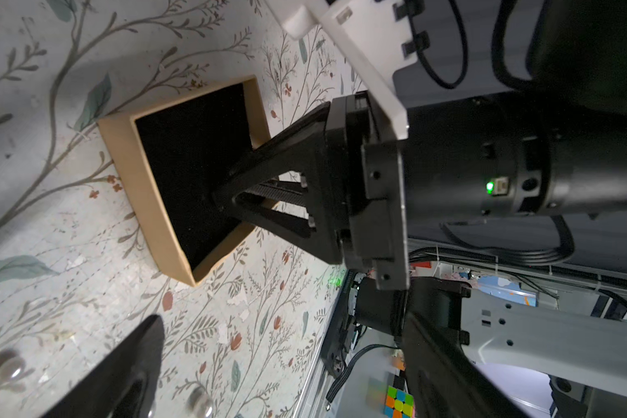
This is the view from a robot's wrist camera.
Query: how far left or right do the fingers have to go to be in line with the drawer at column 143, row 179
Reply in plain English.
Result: 6.3 centimeters to the left, more or less.
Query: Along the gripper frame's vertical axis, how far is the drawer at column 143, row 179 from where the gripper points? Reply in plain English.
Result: The gripper should go 2.7 centimeters up.
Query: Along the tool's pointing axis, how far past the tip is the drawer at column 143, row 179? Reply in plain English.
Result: Approximately 4.9 centimeters.
